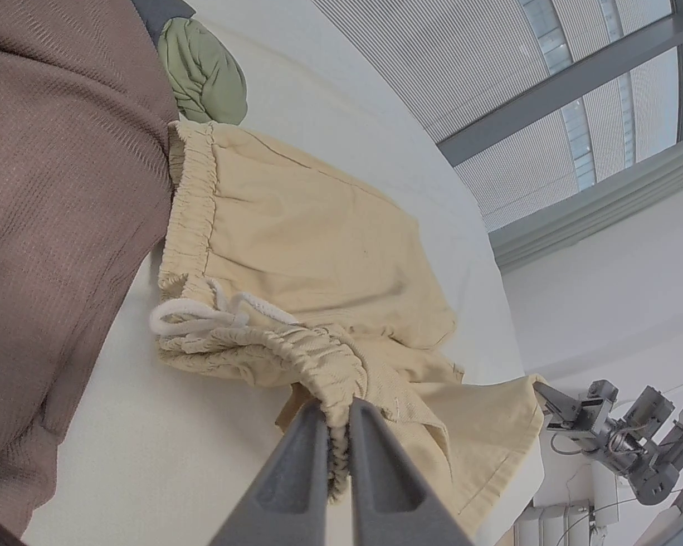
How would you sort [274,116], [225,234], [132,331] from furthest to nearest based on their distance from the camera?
[274,116] > [225,234] > [132,331]

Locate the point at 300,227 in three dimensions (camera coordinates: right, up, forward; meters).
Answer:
(-0.036, 0.039, 0.247)

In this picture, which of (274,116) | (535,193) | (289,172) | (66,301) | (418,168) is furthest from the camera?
(535,193)

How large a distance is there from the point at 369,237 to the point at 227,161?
222mm

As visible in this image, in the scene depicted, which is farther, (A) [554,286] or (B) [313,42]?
(A) [554,286]

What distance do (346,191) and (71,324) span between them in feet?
1.09

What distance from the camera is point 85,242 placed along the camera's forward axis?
0.12 meters

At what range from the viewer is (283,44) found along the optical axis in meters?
0.41

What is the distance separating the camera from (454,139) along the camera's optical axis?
1390mm

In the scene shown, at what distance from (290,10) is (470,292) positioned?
2.708ft

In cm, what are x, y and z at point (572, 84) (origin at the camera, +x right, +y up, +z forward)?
(113.6, 88.8, 100.1)

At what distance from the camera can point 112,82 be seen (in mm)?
133

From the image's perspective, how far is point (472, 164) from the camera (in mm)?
1460

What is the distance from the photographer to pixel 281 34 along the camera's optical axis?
1.382 feet

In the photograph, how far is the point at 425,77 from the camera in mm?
1137

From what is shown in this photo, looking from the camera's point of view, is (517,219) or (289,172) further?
(517,219)

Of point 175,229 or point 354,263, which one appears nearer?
point 175,229

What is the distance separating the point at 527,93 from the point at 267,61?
55.46 inches

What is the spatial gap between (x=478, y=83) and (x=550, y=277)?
4.762 feet

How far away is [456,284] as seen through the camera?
634 millimetres

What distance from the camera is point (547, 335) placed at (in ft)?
5.78

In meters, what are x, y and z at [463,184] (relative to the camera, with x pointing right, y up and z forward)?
(0.668, 0.472, 1.462)
